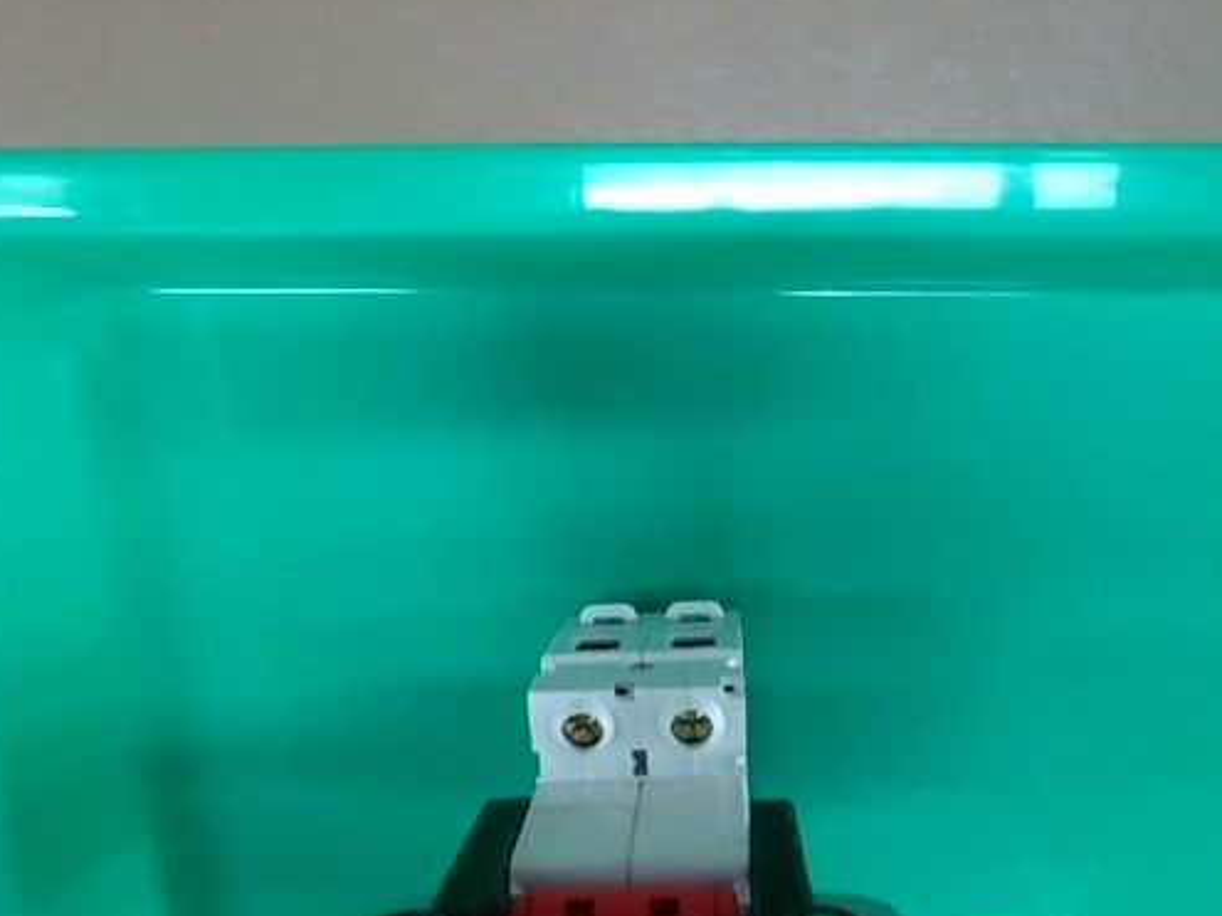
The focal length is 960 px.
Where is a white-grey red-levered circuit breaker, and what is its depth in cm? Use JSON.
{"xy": [630, 857], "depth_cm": 13.8}
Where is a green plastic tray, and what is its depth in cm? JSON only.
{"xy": [1070, 460], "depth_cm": 19.2}
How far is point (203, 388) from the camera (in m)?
0.199
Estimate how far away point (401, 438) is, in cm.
19.9
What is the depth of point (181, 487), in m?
0.205
